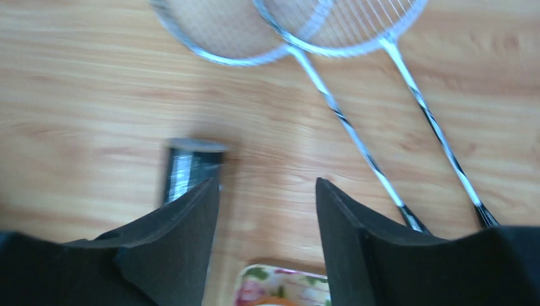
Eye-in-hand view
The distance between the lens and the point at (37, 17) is 324 mm.
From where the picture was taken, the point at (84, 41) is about 325 mm away.
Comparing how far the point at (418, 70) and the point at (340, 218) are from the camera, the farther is the point at (418, 70).
